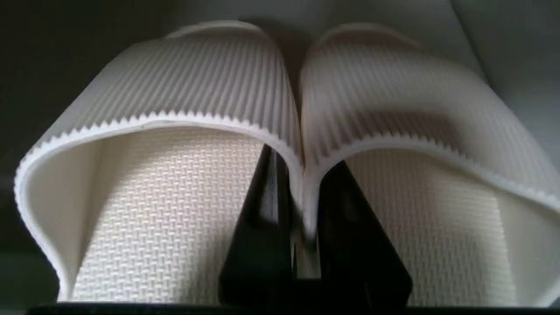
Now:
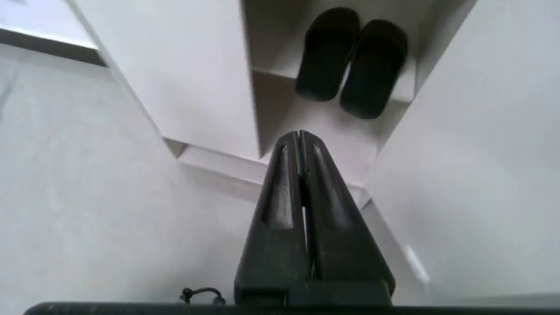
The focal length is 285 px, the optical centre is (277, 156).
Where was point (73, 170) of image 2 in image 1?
out of view
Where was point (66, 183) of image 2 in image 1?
out of view
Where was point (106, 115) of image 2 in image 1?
out of view
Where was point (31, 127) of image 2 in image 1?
out of view
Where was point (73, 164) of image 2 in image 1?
out of view
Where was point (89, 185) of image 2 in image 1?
out of view
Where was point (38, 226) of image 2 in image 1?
out of view
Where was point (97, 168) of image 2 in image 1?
out of view
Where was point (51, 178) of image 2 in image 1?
out of view
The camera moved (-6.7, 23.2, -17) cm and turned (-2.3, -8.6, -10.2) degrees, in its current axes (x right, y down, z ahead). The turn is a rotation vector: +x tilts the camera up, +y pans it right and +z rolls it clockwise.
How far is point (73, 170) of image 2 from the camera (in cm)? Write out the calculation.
Same point in image 1: out of view, so can't triangulate
Depth by eye ≈ 88.4 cm
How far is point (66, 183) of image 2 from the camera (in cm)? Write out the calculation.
Same point in image 1: out of view, so can't triangulate
Depth by eye ≈ 86.2 cm
